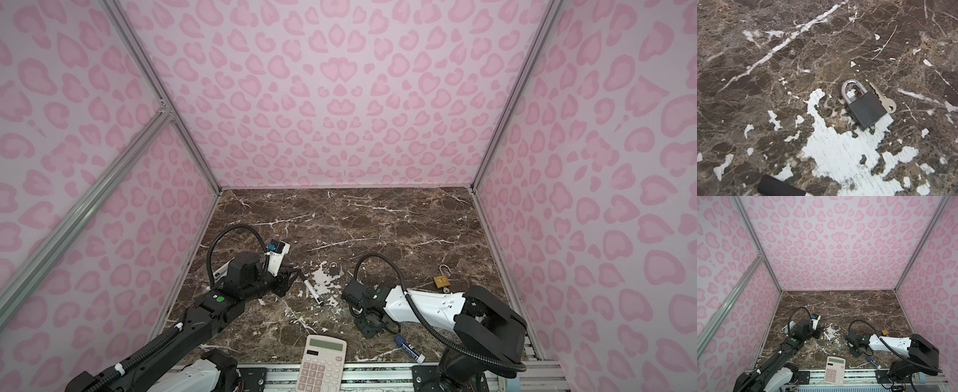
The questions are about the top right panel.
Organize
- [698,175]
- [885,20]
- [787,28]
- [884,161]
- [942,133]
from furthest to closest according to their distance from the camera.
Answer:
[885,20], [787,28], [942,133], [884,161], [698,175]

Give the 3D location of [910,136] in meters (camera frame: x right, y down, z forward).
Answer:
(0.087, 0.037, 0.266)

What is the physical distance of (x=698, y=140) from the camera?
233mm

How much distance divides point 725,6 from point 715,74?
0.085 meters

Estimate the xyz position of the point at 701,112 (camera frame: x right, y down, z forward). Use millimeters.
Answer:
(-115, 12, 243)

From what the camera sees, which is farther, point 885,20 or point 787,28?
point 885,20

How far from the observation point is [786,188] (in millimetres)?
215

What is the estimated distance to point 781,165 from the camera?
0.235m

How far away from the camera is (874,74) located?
290mm

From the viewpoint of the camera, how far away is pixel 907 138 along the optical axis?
264 millimetres

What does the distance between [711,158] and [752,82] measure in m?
0.075

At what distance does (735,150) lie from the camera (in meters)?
0.234

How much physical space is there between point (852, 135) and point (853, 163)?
25mm

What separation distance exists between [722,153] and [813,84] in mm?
104

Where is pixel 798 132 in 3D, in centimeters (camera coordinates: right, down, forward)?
(-2.8, 3.0, 24.9)

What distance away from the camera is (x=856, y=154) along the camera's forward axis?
250mm

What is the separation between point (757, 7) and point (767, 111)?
0.125 m

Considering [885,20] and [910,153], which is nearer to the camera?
[910,153]

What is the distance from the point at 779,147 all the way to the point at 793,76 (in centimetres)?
7.1

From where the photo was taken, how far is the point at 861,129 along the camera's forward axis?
0.854ft

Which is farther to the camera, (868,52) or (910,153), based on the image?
(868,52)

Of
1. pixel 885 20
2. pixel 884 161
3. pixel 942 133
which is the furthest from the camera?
pixel 885 20

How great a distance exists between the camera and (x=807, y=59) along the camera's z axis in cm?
28.3
